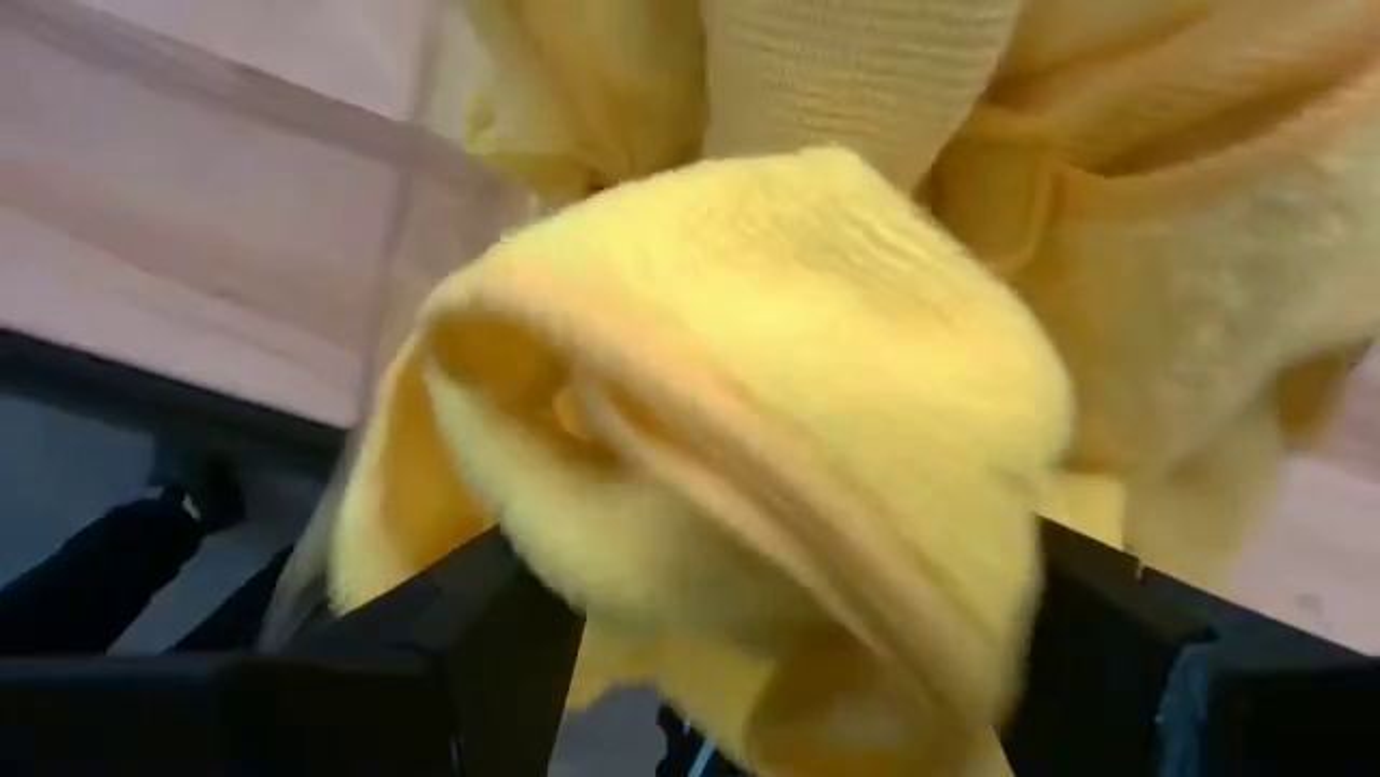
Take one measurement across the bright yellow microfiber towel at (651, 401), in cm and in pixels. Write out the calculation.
Real size ~ 7.1 cm
Endpoints: (426, 311), (1033, 554)
Size in the image = sqrt((1033 - 426)**2 + (554 - 311)**2) = 654 px
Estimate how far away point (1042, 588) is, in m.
0.07
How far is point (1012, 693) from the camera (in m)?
0.08
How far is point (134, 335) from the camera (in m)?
0.20
